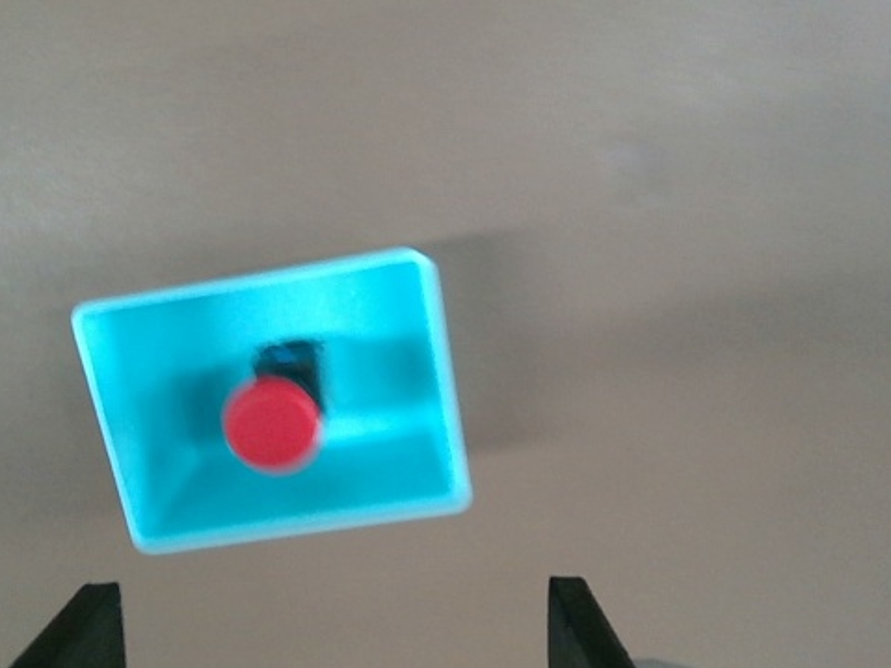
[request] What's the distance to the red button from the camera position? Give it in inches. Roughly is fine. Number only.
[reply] 11
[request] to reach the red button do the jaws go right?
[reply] No.
